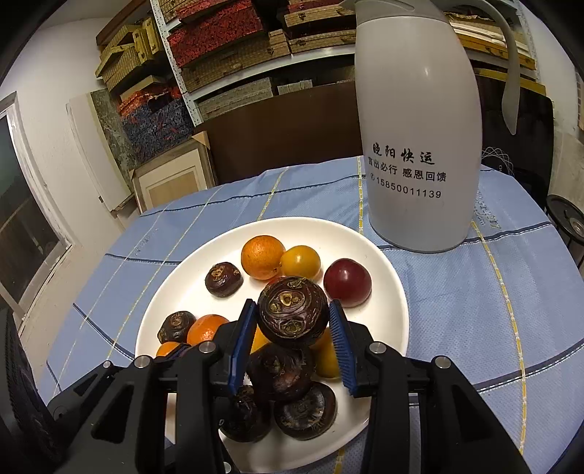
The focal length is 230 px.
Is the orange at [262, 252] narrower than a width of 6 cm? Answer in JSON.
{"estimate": true}

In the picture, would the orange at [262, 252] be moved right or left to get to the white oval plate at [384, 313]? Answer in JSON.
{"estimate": "right"}

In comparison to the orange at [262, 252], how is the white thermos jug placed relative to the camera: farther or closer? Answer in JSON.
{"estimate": "closer"}

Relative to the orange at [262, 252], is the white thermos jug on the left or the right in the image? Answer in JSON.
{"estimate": "right"}

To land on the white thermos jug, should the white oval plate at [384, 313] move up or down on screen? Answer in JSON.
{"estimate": "up"}

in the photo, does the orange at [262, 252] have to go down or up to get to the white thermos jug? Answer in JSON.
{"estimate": "up"}

